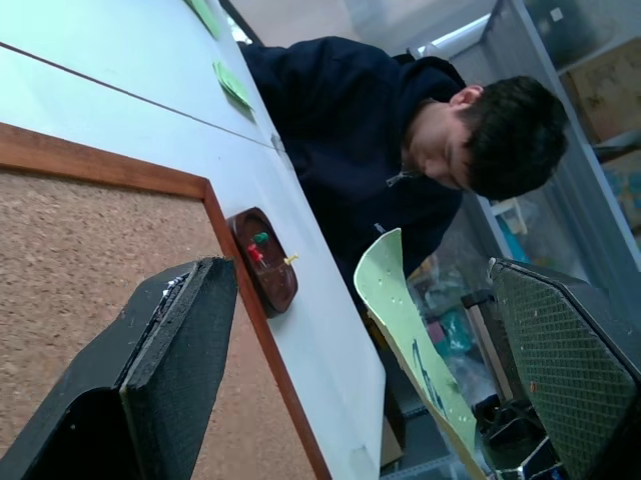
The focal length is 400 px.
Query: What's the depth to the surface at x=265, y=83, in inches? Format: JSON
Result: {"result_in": 29.8}
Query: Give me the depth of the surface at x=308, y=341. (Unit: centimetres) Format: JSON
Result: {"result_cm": 37.2}
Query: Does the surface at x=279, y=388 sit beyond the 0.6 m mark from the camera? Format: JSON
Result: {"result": false}
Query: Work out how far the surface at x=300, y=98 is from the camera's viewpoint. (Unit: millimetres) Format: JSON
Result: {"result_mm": 783}
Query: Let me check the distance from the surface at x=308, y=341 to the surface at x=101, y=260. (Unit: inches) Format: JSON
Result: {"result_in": 9.5}
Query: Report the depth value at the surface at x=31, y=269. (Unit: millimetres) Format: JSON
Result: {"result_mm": 132}
